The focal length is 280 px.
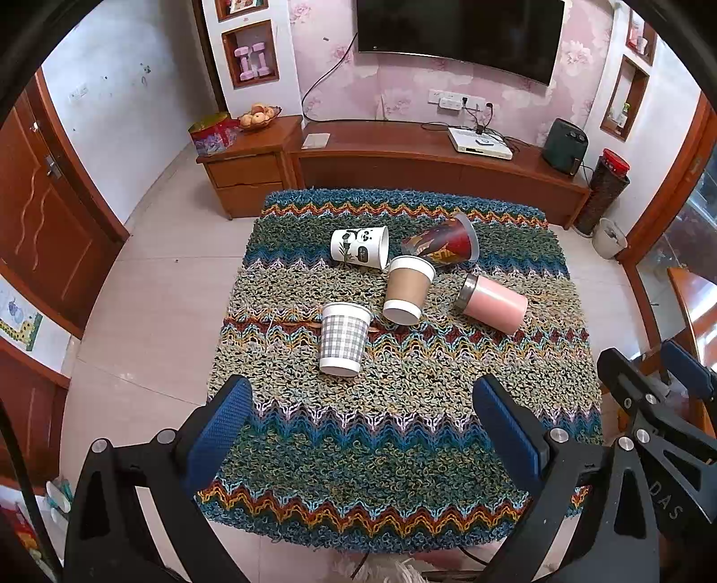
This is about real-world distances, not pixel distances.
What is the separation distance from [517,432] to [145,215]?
2.494 metres

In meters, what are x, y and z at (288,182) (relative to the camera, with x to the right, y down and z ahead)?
(-0.365, -0.601, 1.289)

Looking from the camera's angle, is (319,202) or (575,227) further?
(575,227)

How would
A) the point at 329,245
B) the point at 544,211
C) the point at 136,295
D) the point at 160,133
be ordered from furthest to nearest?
1. the point at 160,133
2. the point at 544,211
3. the point at 136,295
4. the point at 329,245

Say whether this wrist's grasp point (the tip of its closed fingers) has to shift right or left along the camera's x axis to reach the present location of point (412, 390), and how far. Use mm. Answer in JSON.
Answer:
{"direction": "right", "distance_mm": 73}

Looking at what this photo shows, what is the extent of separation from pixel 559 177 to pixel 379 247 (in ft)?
4.854

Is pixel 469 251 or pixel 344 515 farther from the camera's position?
pixel 469 251

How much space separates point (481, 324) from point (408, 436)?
0.209 m

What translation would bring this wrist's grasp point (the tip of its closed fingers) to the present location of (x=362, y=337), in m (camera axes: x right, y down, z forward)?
(0.003, 0.015, 0.232)

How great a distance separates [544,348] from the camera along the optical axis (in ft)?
1.267

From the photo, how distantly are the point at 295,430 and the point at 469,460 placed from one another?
246mm

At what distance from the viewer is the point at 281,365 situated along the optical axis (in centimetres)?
39.2

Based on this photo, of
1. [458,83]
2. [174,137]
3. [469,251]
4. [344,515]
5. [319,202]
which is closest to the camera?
[344,515]

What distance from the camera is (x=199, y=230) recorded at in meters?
1.496

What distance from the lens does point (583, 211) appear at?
129.8 cm

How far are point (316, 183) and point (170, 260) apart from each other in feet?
3.279

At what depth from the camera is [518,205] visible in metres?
0.558

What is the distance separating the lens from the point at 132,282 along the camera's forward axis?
1323 millimetres

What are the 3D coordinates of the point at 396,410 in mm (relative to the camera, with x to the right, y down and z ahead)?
(50, 152, 356)

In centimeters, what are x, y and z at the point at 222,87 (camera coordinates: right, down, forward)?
(-78.7, -121.5, 107.6)

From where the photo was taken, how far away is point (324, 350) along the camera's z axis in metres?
0.348

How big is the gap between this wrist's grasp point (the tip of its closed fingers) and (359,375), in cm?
26.1

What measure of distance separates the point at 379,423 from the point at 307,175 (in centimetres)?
135.8

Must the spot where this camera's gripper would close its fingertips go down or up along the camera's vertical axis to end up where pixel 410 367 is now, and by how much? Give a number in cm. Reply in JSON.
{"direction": "down", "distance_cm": 6.3}

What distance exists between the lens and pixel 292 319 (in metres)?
0.428

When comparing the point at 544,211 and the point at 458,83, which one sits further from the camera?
the point at 544,211

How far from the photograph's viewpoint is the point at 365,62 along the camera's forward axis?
3.535ft
